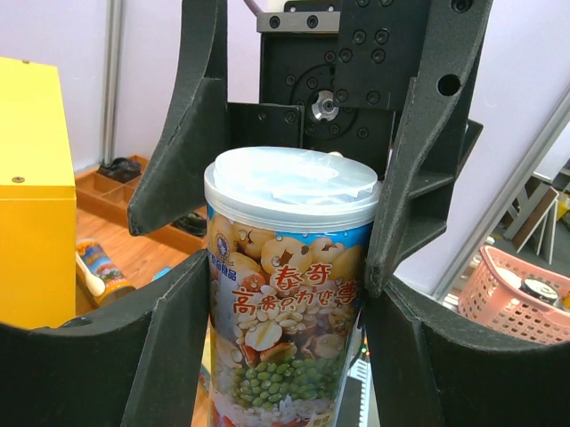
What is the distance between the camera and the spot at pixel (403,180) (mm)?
112 millimetres
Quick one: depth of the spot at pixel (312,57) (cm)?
17.5 centimetres
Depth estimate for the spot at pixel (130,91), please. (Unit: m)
0.937 metres
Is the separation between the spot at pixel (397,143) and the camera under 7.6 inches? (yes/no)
Yes
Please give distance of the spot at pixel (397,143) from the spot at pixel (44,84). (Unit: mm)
481 millimetres
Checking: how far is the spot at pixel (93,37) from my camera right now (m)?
0.836 metres
